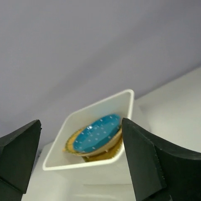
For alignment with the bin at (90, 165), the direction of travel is right.
